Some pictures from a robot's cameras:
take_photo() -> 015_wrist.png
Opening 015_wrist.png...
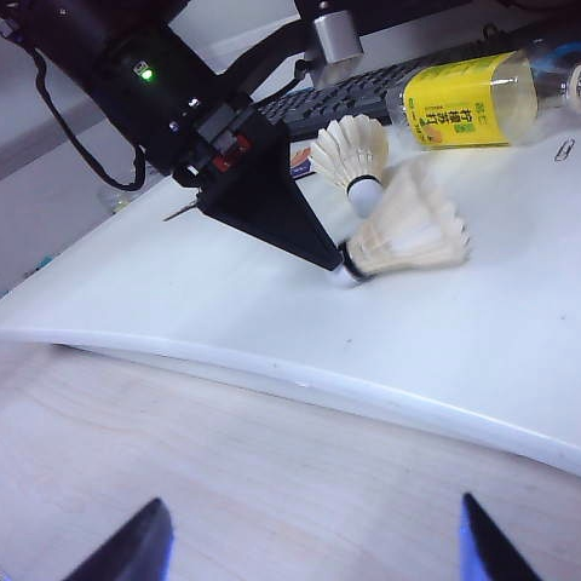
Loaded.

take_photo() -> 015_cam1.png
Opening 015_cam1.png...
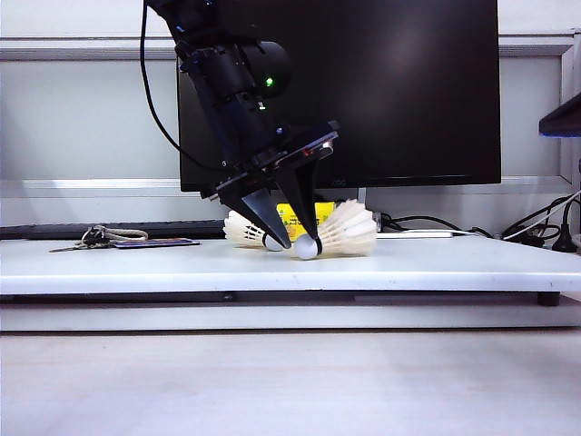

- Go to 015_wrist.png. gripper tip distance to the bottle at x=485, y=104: 35.5 centimetres
